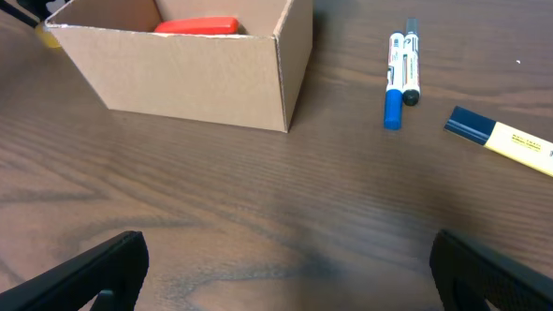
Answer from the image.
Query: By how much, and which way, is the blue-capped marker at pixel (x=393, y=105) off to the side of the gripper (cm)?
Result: 9.5 cm right
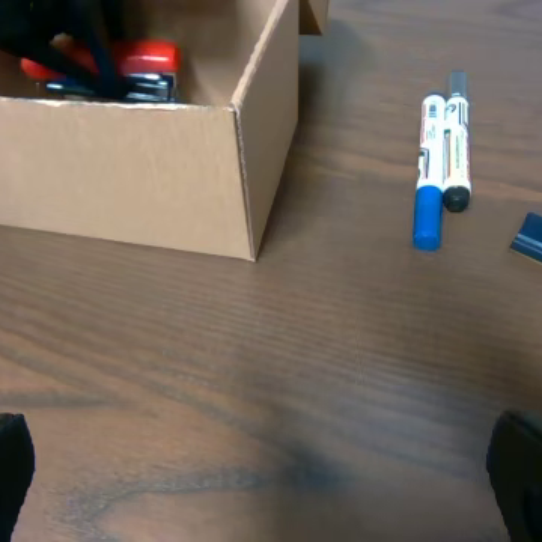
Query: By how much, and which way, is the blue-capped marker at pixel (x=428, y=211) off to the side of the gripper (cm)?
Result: 9.5 cm right
